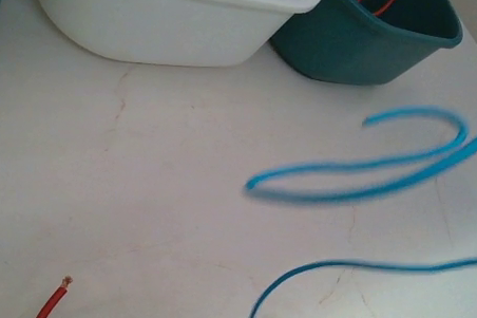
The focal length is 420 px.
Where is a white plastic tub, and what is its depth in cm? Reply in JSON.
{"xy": [185, 17], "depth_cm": 19.6}
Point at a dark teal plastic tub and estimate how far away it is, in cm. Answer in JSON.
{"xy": [337, 42], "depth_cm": 27.1}
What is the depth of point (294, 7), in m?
0.213
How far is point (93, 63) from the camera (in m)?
0.216
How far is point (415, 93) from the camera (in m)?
0.390
